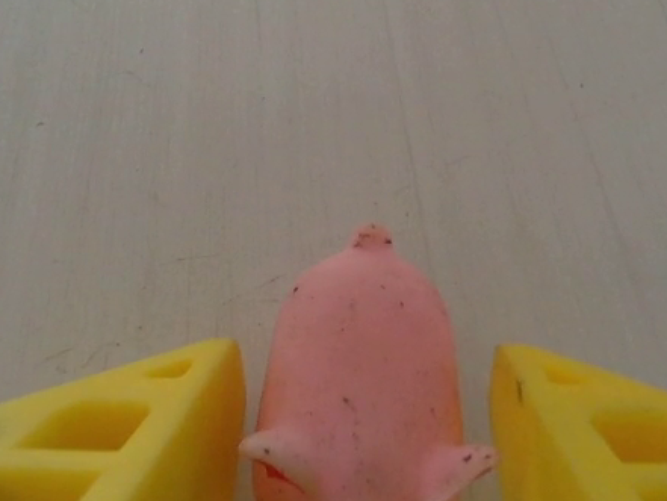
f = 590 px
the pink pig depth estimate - 3 in
